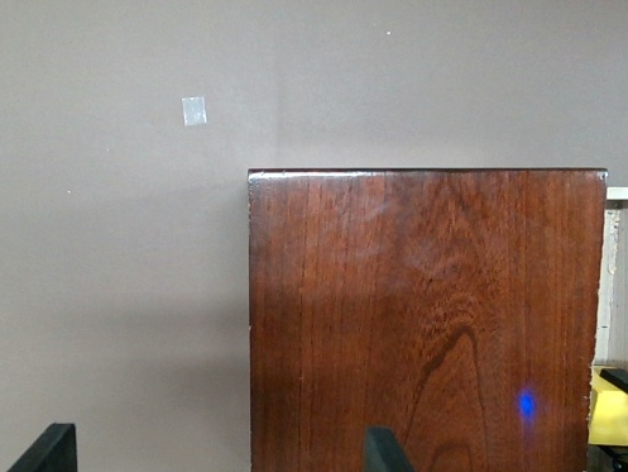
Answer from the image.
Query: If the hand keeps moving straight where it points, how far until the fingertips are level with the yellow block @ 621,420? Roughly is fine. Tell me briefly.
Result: Around 24cm to go.
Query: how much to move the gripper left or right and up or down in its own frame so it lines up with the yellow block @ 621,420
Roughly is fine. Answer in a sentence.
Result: Move the gripper 32cm right and 10cm down.
